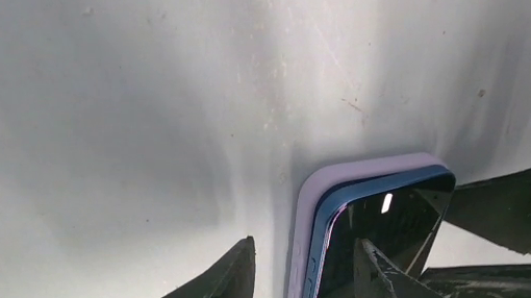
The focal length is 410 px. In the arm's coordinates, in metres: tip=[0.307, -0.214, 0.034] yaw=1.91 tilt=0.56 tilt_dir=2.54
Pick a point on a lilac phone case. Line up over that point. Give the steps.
Lilac phone case: pixel (332, 175)
Where the gripper would land: (280, 214)
Error right in the picture ≈ 0.021 m
Error up in the picture ≈ 0.016 m
Picture right, in the arm's axes = (cos(yaw), sin(yaw)) = (cos(1.91), sin(1.91)) = (-0.333, 0.943)
Picture up, in the arm's axes = (-sin(yaw), cos(yaw)) = (-0.943, -0.333)
Move = error right × picture right + error up × picture up = 0.021 × (-0.333, 0.943) + 0.016 × (-0.943, -0.333) = (-0.022, 0.014) m
Target = tip + move = (0.307, -0.214) + (-0.022, 0.014) = (0.285, -0.200) m
Distance to move = √((-0.022)² + 0.014²) = 0.026 m
Lined up before the move (within 0.02 m)? 0.026 ≥ 0.02, so no
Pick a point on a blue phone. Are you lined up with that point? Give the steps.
Blue phone: pixel (395, 210)
Where the gripper would land: (280, 214)
Error right in the picture ≈ 0.043 m
Error up in the picture ≈ 0.000 m
Picture right, in the arm's axes = (cos(yaw), sin(yaw)) = (cos(1.91), sin(1.91)) = (-0.333, 0.943)
Picture up, in the arm's axes = (-sin(yaw), cos(yaw)) = (-0.943, -0.333)
Move = error right × picture right + error up × picture up = 0.043 × (-0.333, 0.943) + 0.000 × (-0.943, -0.333) = (-0.014, 0.041) m
Target = tip + move = (0.307, -0.214) + (-0.014, 0.041) = (0.293, -0.173) m
Distance to move = √((-0.014)² + 0.041²) = 0.043 m
Lined up (within 0.02 m)? 0.043 ≥ 0.02, so no
